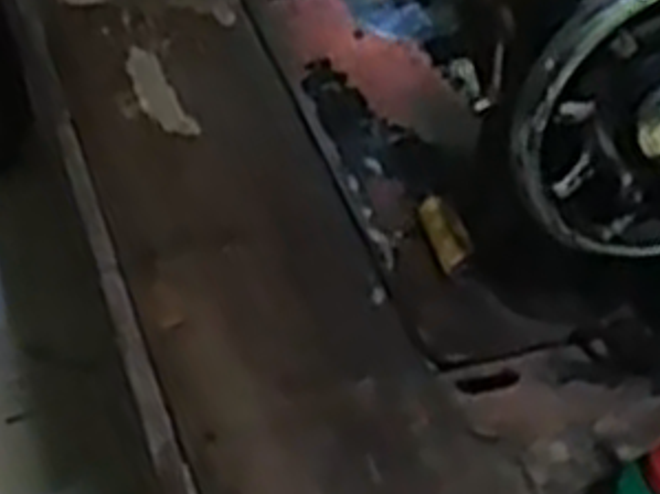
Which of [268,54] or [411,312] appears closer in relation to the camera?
[411,312]

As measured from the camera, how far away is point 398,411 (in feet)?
2.314

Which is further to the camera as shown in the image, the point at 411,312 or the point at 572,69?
the point at 411,312

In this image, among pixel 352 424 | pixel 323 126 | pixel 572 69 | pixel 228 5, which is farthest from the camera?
pixel 228 5

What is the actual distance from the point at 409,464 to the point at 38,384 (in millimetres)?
1080

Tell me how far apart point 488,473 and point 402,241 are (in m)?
0.141

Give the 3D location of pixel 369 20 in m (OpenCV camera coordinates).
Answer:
(0.023, -0.130, 0.926)

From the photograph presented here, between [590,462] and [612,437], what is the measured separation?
16 mm

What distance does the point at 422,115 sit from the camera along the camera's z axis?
0.851 meters

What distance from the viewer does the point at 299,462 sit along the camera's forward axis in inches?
26.62

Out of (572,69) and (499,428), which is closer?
(572,69)

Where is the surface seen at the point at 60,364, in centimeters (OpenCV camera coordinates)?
(-28.4, 12.5, 172.5)

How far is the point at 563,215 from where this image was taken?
639 mm

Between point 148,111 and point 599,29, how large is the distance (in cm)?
34.2

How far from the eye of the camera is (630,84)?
622 mm

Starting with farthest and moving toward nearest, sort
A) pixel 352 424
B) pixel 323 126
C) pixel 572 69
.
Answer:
pixel 323 126 > pixel 352 424 > pixel 572 69

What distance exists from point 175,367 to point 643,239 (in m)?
0.218

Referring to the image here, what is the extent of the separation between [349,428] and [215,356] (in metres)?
0.073

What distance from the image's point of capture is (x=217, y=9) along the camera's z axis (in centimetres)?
94.4

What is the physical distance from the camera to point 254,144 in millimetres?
849

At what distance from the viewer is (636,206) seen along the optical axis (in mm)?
653

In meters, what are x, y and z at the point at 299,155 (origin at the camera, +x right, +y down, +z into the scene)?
(-0.016, -0.047, 0.837)

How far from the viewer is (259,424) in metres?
0.692
